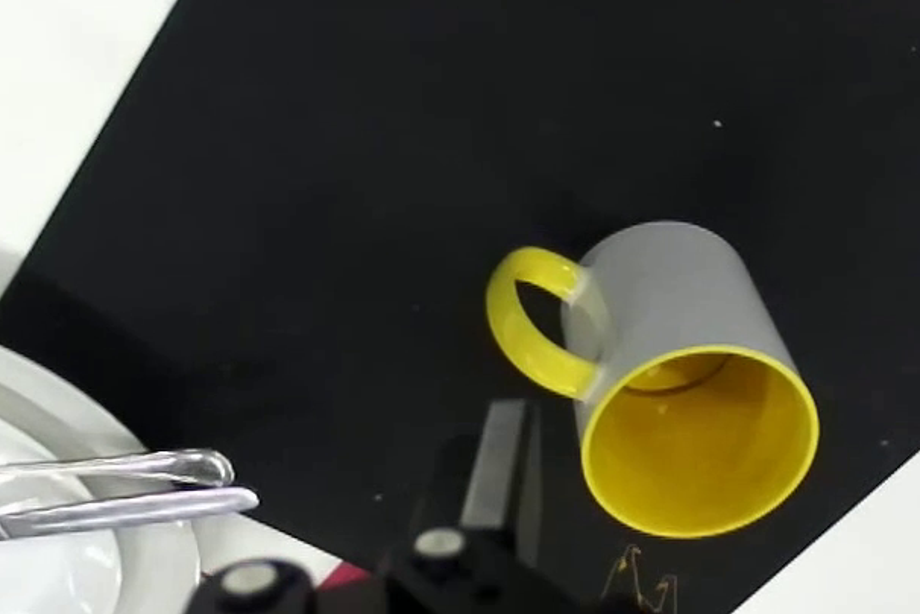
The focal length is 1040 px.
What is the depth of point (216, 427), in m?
0.45
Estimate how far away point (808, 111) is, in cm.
39.8
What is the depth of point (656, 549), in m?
0.52
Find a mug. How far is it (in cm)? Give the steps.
Position in the image: (652, 414)
Edges: (592, 249), (736, 527)
Size in pixels = √((736 − 592)² + (527 − 249)²) = 313 px
True size ≈ 12.0 cm
Distance from the camera = focal length × true size ÷ size in pixels = 1040 × 12.0 ÷ 313 = 39.9 cm
